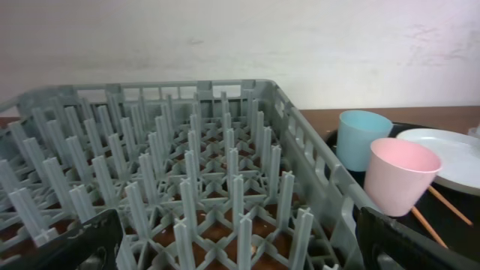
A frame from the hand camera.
Input: I need to know whether the pink-white cup seen at x=400, y=188 is less than 200 mm from the hand's fingertips. Answer in JSON.
Output: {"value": false}
Input: The light blue cup seen at x=367, y=123 — how far ahead of the fingertips along the approach axis, in millimetres? Answer in JSON.
Output: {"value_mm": 292}
Input: In the left-right direction, how far is the light blue cup seen at x=367, y=123 from the fingers, in millimetres? Answer in JSON. Use signs: + is right.
Output: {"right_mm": 206}
